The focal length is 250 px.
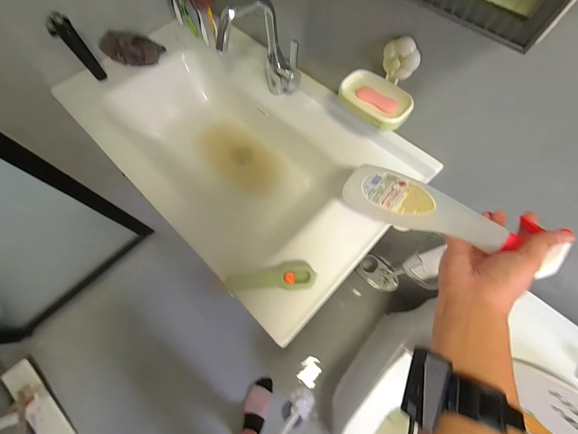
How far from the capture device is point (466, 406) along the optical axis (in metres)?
0.242

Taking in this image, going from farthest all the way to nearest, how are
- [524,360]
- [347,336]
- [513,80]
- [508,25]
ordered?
[347,336] → [524,360] → [513,80] → [508,25]

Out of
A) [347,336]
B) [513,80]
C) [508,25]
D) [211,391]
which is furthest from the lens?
[347,336]

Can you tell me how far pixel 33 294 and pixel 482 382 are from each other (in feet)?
6.371

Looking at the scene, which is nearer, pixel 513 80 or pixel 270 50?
pixel 513 80

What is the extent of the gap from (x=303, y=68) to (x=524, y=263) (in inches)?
23.48

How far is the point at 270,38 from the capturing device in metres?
0.554

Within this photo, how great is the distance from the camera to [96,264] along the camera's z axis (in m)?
1.425

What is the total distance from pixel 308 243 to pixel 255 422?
101.6 centimetres

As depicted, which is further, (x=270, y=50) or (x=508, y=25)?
(x=270, y=50)

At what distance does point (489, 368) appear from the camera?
0.255 m

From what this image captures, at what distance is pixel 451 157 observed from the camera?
52.4 cm

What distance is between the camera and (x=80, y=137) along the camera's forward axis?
109.8 cm

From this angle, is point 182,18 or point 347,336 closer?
point 182,18

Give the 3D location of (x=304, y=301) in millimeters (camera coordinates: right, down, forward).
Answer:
(30, 159, 471)

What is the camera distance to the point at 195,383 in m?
1.341

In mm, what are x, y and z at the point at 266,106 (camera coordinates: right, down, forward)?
(-65, -312, 700)

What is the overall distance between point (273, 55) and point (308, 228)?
420mm

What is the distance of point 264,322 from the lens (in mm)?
454

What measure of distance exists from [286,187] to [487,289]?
508mm

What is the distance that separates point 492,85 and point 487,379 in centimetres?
43.5

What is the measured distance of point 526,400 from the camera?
0.560m

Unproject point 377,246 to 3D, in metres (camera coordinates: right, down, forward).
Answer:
(0.420, 0.140, 1.173)
